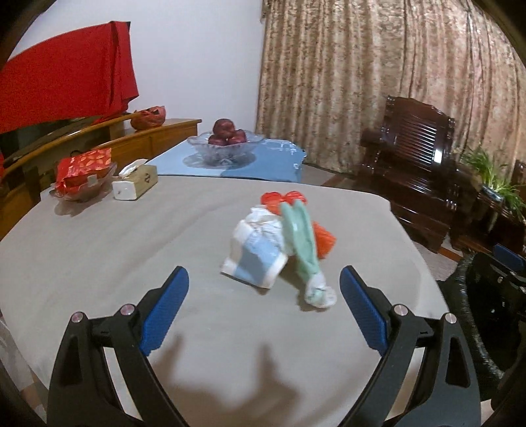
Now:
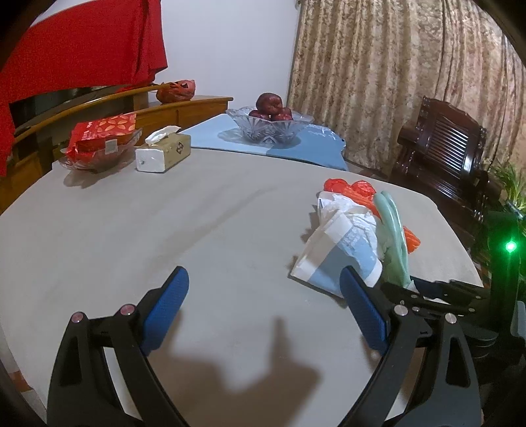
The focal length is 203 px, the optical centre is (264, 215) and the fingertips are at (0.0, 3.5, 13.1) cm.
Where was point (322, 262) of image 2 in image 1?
[240, 260]
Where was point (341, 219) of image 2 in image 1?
[242, 227]
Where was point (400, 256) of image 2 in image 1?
[302, 252]
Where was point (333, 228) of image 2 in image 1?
[239, 234]
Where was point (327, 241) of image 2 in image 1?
[238, 243]
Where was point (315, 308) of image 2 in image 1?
[239, 296]
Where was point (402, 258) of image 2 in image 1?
[305, 254]
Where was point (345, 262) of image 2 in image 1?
[251, 258]
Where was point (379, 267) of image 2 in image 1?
[282, 261]
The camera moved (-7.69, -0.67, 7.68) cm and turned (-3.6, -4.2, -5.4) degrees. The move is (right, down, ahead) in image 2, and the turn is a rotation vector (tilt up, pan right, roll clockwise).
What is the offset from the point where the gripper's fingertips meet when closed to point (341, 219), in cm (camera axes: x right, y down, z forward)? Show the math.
Same point in image 1: (242, 227)
Lens distortion: small
Without the rotation = (242, 227) rotated by (3.6, 4.2, 5.4) degrees = (257, 213)
Disparity in x = 257 − 341 = -84 px
Pixels from centre = 257 − 264 = -7 px
Depth = (focal length × move right − pixels from centre × move ahead) / disparity = (203 × (-7.69) − (-7) × 7.68) / (-84) = (-1561.07 − (-53.76)) / (-84) = -1507.31 / (-84) = 17.9 cm
Right of the camera ≈ 7.1 cm
Down from the camera ≈ 0.4 cm
Offset = (right, down, depth) − fingertips = (7.1, 0.4, 17.9) − (0.0, 3.5, 13.1) = (7.1, -3.1, 4.8) cm
Between the fingers? no
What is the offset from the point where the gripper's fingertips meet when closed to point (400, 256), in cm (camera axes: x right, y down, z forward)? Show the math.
Same point in image 1: (302, 252)
Lens distortion: too large to triangulate
Depth ≈ 17.4 cm
Right of the camera ≈ 14.1 cm
Down from the camera ≈ 4.2 cm
Offset = (right, down, depth) − fingertips = (14.1, 4.2, 17.4) − (0.0, 3.5, 13.1) = (14.1, 0.7, 4.3) cm
Between the fingers? no
